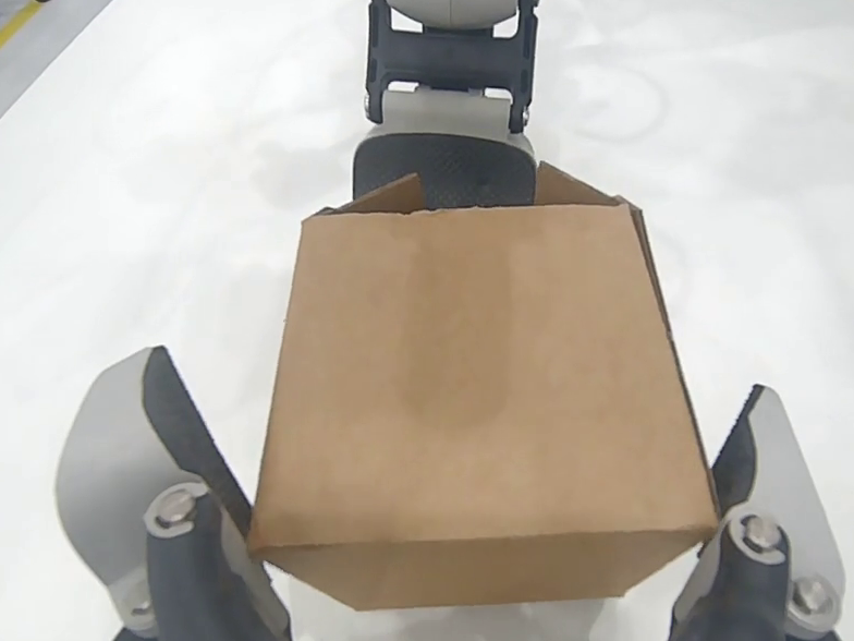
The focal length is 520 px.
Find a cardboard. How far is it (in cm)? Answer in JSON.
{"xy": [483, 425], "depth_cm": 9.7}
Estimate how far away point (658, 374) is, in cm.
10.3
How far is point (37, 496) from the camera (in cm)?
17.5
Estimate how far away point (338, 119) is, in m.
0.28
